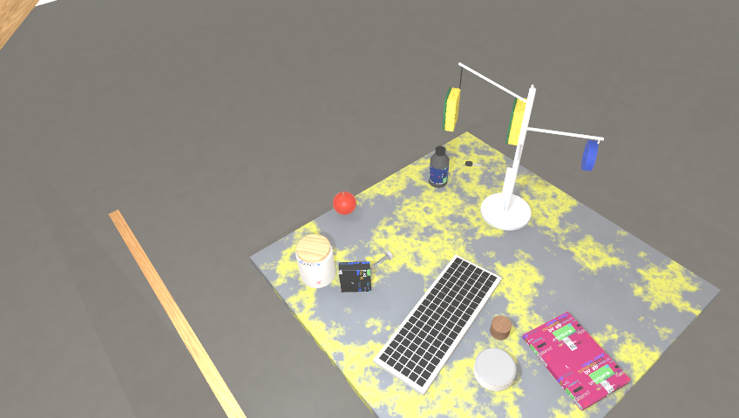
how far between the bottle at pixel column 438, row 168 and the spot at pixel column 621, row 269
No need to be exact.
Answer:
Straight-line distance, the bottle at pixel column 438, row 168 to the spot at pixel column 621, row 269: 54 cm.
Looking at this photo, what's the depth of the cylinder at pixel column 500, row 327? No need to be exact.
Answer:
As far as I can tell, the cylinder at pixel column 500, row 327 is 110 cm from the camera.
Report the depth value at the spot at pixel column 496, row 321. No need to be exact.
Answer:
The distance from the camera to the spot at pixel column 496, row 321 is 111 cm.
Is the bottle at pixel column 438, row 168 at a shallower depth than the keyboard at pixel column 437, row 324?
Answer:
No
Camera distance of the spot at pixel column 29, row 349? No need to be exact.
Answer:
The photo places the spot at pixel column 29, row 349 at a depth of 193 cm.
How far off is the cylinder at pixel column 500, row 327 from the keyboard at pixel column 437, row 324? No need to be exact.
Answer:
The distance of the keyboard at pixel column 437, row 324 from the cylinder at pixel column 500, row 327 is about 14 cm.
